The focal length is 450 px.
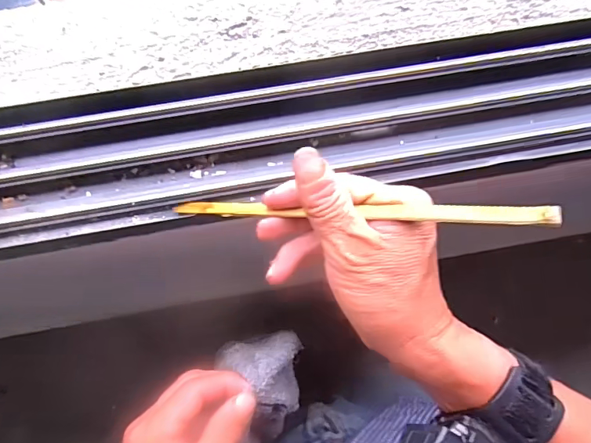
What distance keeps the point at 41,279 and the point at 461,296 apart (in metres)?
1.224

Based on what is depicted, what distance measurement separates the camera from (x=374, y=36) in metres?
0.375

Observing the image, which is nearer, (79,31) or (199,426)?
(199,426)

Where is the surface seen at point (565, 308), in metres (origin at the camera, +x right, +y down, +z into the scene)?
(0.781, 0.253, 1.303)

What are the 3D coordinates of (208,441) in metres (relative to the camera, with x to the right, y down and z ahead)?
(-0.058, 0.146, 0.300)

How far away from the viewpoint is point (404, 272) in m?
0.245

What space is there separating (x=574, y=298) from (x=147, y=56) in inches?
53.78

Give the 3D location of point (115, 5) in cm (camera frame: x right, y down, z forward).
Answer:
(-15.1, -18.2, 37.8)

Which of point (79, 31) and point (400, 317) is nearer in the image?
point (400, 317)

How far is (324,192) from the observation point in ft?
0.815

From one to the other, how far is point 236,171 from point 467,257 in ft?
3.873

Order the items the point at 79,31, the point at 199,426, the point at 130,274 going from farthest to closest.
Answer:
the point at 130,274, the point at 79,31, the point at 199,426

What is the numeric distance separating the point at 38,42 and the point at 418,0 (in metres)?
0.318

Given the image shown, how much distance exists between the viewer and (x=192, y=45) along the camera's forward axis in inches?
14.60

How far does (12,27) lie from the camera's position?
1.225ft

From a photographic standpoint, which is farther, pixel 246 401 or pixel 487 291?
pixel 487 291

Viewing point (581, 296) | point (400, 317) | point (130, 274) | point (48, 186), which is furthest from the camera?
point (130, 274)

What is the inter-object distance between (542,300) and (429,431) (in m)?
1.258

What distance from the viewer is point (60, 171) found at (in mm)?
331

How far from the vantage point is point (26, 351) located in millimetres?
1354

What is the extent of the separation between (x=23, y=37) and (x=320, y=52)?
24.4cm

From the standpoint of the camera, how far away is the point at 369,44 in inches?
14.74

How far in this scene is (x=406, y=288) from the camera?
0.245 m
